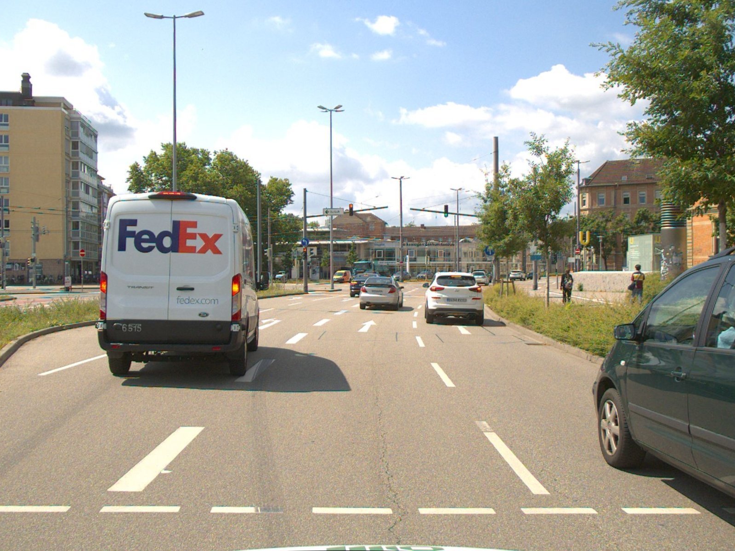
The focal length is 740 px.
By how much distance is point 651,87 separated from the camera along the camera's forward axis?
441 inches

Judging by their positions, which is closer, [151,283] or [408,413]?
[408,413]

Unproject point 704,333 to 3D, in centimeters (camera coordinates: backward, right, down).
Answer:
(-503, 225, 37)

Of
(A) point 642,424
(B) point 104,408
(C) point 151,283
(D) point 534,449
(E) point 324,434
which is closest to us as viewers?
(A) point 642,424

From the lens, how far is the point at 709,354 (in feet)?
15.4

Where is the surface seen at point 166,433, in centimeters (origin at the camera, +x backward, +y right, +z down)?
(-709, -193, 145)

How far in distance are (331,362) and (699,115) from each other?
6891 mm

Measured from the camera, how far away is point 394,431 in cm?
738

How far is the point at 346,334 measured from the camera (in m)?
19.2

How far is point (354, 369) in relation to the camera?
1211 cm

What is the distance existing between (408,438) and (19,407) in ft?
14.5

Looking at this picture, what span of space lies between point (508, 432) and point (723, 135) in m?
5.47

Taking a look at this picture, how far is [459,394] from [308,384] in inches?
83.2

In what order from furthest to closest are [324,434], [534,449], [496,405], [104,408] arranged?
[496,405] > [104,408] > [324,434] > [534,449]

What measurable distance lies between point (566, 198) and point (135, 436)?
1716 centimetres

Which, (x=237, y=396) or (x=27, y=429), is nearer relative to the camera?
(x=27, y=429)

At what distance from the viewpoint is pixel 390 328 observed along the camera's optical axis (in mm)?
21315

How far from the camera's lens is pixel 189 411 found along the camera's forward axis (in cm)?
836

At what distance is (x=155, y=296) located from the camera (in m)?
9.71

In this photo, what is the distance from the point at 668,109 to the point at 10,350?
1146 centimetres

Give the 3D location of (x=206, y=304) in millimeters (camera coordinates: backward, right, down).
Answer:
(-9784, -2140, 365)

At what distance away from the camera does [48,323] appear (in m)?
18.4

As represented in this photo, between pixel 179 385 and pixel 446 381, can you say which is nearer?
pixel 179 385
